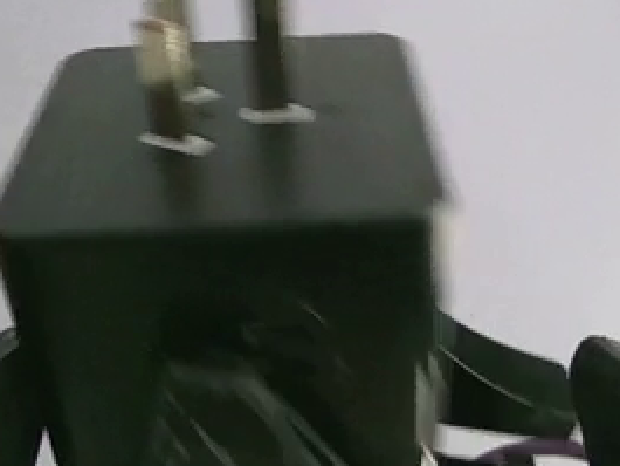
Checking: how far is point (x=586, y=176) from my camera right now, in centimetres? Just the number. 82.1
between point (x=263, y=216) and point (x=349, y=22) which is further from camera point (x=349, y=22)
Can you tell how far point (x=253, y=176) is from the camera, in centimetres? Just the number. 12.2
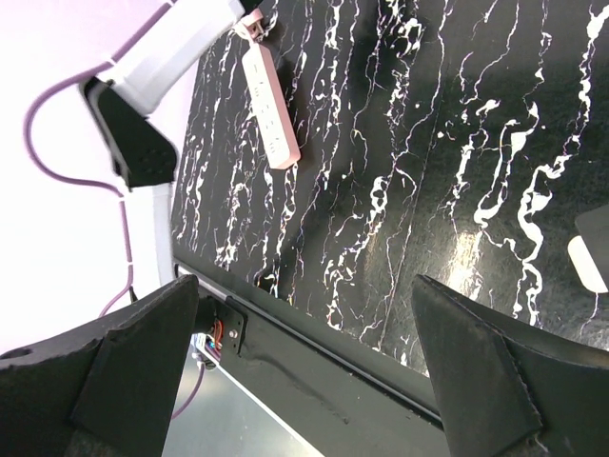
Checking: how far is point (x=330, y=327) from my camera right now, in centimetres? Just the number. 49.4
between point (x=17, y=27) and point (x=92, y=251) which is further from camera point (x=92, y=251)
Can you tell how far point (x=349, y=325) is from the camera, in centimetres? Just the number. 47.0
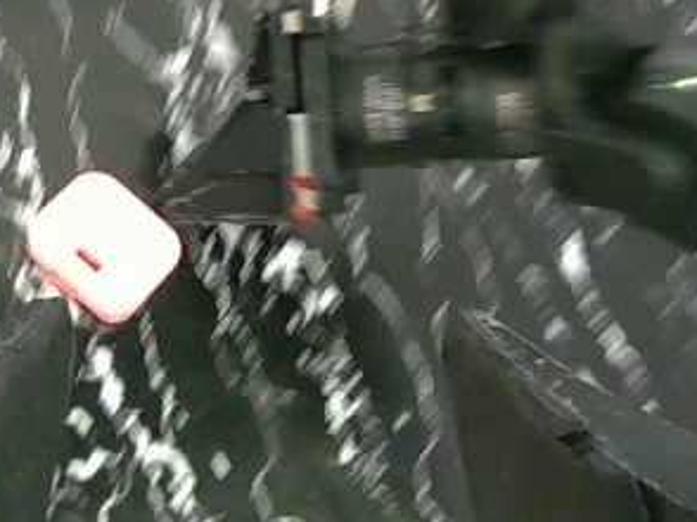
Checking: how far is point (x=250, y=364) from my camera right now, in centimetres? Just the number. 46.3
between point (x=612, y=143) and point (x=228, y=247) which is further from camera point (x=228, y=247)
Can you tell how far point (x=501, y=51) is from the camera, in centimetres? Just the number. 40.1
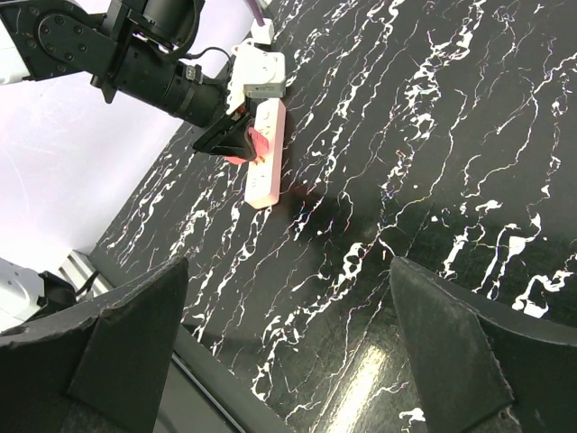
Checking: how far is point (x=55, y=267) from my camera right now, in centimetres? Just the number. 74.3
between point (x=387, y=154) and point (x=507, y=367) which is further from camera point (x=387, y=154)
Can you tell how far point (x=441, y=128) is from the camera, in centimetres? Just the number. 42.4
